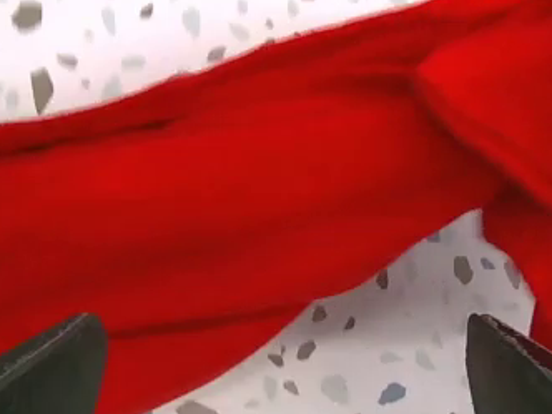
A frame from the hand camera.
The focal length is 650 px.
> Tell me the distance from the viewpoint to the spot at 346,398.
37.4 cm
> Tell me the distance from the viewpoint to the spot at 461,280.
41.8 cm
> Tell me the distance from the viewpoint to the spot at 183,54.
39.7 cm
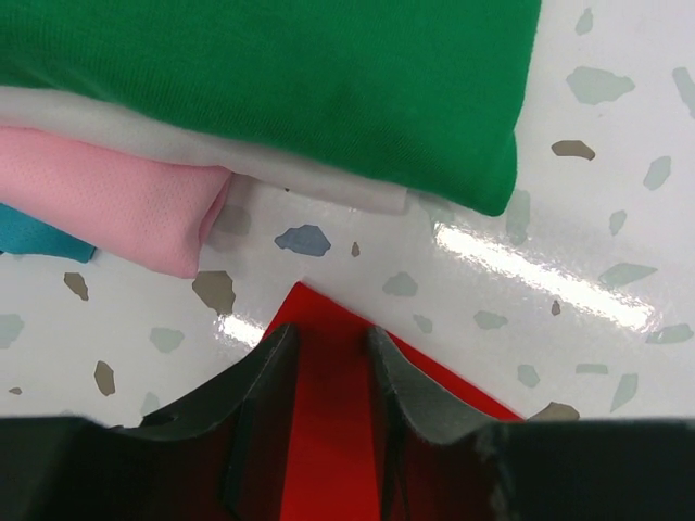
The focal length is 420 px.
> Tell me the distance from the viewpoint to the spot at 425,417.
7.2 cm
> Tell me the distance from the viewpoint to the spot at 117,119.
10.4 cm
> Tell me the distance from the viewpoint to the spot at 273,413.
9.3 cm
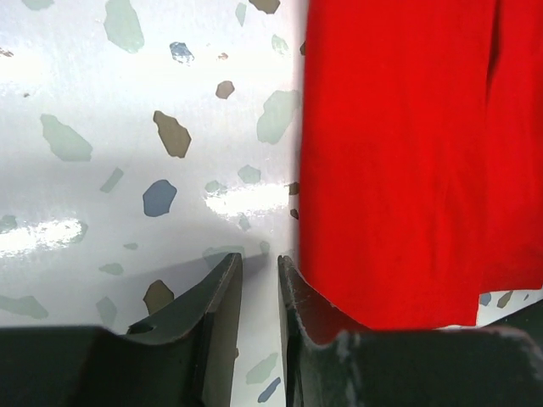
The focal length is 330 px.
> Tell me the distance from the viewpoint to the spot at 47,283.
12.1 cm
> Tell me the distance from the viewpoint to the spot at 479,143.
20.2 cm
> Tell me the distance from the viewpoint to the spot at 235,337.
14.9 cm
